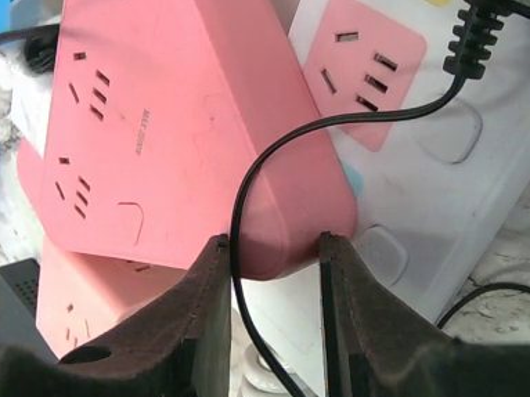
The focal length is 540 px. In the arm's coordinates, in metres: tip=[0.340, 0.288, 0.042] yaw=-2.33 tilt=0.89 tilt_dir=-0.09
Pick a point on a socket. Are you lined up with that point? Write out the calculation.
Socket: pixel (366, 57)
Spot straight below the gripper: (362, 218)
Offset right in the image ≈ 0.016 m
Offset up in the image ≈ 0.051 m
Image right, in the arm's axes = (cos(yaw), sin(yaw)) = (cos(-2.33), sin(-2.33)) = (-0.688, -0.725)
Image up, in the arm's axes = (-sin(yaw), cos(yaw)) = (0.725, -0.688)
Move = offset right · image right + offset up · image up = 0.016 · (-0.688, -0.725) + 0.051 · (0.725, -0.688) = (0.026, -0.047) m
Goal = tip + move = (0.340, 0.288) + (0.026, -0.047) = (0.366, 0.241) m
Distance to move = √(0.026² + (-0.047)²) = 0.054 m
Lined up (within 0.02 m)? 0.054 ≥ 0.02, so no
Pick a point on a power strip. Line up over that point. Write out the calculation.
Power strip: pixel (439, 180)
Spot straight below the gripper: (362, 218)
Offset right in the image ≈ 0.034 m
Offset up in the image ≈ 0.020 m
Image right, in the arm's axes = (cos(yaw), sin(yaw)) = (cos(-2.33), sin(-2.33)) = (-0.688, -0.725)
Image up, in the arm's axes = (-sin(yaw), cos(yaw)) = (0.725, -0.688)
Move = offset right · image right + offset up · image up = 0.034 · (-0.688, -0.725) + 0.020 · (0.725, -0.688) = (-0.009, -0.038) m
Goal = tip + move = (0.340, 0.288) + (-0.009, -0.038) = (0.331, 0.250) m
Distance to move = √((-0.009)² + (-0.038)²) = 0.039 m
Lined up to begin with (within 0.02 m)? 0.039 ≥ 0.02, so no
